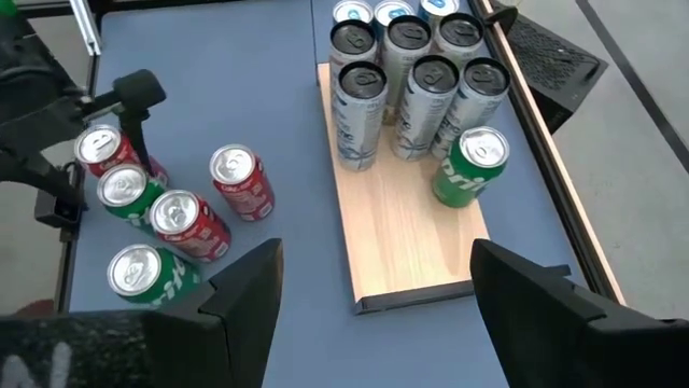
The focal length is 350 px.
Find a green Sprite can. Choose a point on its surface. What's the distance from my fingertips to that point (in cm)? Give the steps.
Where the fingertips would meet: at (382, 256), depth ~ 10.9 cm
Green Sprite can: at (127, 190), depth ~ 40.3 cm
Forward = object depth - fingertip depth = 40.3 - 10.9 = 29.4 cm
Right of the fingertips ~ -26.7 cm
Down from the fingertips ~ -2.5 cm
Distance = sqrt(forward**2 + right**2 + down**2) = sqrt(29.4**2 + (-26.7)**2 + (-2.5)**2) = 39.8 cm
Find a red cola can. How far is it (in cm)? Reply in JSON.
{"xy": [103, 150], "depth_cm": 42.1}
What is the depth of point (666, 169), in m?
1.512
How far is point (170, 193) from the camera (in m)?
0.403
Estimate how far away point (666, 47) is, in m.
1.824
